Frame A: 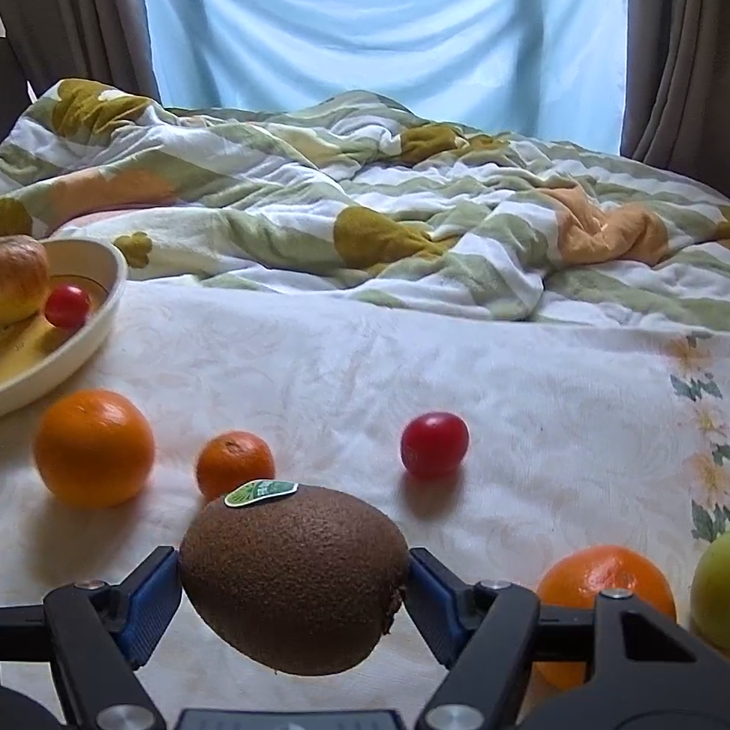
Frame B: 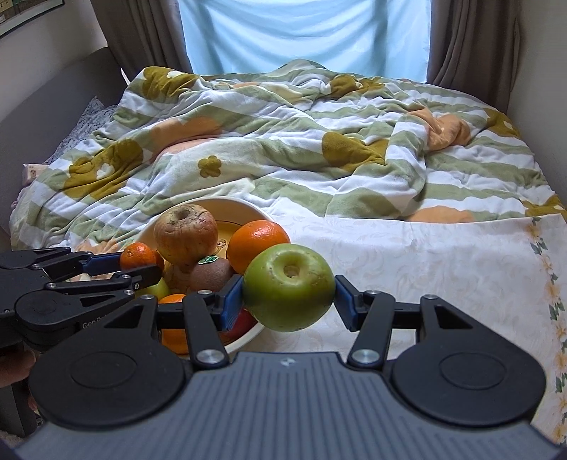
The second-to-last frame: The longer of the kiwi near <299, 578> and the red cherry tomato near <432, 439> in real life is the kiwi.
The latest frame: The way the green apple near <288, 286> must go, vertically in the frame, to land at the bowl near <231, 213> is up.
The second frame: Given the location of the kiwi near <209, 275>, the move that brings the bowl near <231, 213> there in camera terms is 4 millimetres to the left, 58 millimetres down and 81 millimetres back.
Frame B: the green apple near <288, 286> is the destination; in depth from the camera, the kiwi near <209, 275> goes closer
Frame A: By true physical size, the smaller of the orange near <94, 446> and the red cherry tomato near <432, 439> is the red cherry tomato.
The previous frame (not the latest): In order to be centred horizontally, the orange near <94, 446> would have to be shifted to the right.
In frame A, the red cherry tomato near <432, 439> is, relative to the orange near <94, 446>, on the right.
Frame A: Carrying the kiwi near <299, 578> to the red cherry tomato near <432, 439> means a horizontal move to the right in the frame.
